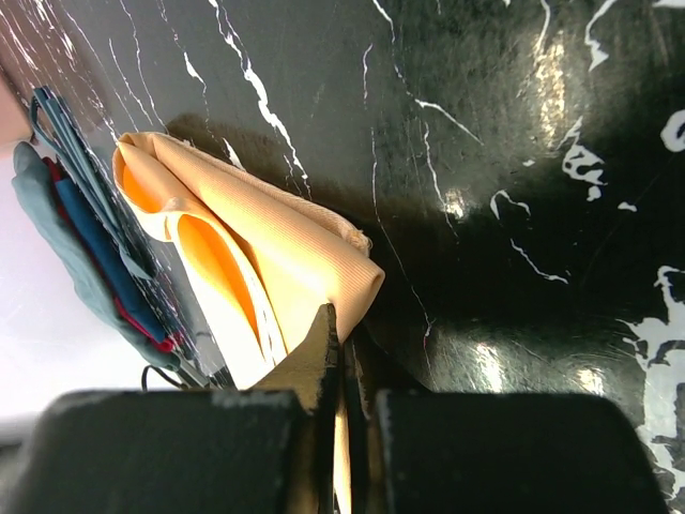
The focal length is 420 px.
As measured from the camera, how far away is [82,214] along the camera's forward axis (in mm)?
512

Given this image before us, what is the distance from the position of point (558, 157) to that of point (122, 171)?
19.4 centimetres

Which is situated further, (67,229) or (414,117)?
(67,229)

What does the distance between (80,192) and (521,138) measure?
568mm

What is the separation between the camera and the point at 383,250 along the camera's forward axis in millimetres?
122

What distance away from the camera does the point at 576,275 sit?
0.08m

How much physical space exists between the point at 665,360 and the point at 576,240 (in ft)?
0.09

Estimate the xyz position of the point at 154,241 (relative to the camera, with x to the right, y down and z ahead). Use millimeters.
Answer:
(-158, -17, 344)

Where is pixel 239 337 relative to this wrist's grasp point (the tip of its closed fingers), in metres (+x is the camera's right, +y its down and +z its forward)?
(-0.063, 0.026, 0.103)

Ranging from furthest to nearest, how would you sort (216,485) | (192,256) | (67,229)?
(67,229) > (192,256) > (216,485)

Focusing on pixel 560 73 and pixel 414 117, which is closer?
pixel 560 73

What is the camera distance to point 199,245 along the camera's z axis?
0.615 feet

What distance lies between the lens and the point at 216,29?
126 millimetres

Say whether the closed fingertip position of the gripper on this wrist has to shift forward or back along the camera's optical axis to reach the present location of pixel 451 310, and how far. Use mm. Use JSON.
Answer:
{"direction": "back", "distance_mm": 35}

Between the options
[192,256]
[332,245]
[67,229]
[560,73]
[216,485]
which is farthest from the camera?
[67,229]

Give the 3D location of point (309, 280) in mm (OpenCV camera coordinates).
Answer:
(-11, 6, 126)

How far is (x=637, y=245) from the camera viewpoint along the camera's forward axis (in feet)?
0.23

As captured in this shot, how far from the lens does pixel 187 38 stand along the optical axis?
14.1cm

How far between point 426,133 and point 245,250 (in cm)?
10.2

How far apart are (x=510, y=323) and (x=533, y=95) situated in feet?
0.18

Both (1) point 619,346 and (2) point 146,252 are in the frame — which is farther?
(2) point 146,252

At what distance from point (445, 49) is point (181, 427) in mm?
75

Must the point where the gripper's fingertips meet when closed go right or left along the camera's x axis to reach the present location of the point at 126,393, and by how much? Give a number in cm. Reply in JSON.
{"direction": "left", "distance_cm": 1.7}

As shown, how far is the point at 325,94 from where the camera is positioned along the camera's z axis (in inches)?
4.19

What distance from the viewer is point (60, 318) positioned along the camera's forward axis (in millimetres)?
761

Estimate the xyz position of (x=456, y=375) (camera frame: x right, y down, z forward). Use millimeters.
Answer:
(34, 35, 129)

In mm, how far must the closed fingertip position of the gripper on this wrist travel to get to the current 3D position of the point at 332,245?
37
